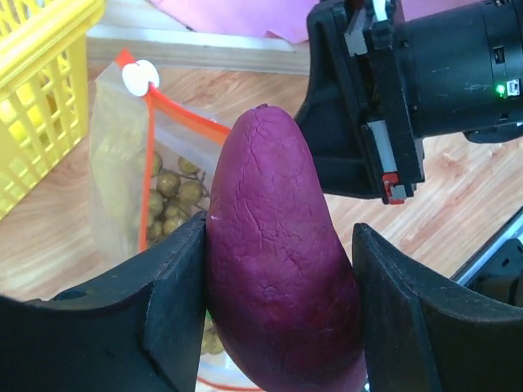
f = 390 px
- the yellow basket at column 42, row 109 left/right of gripper: Left.
- axial distance tip to the yellow basket at column 42, row 109: 4.9in.
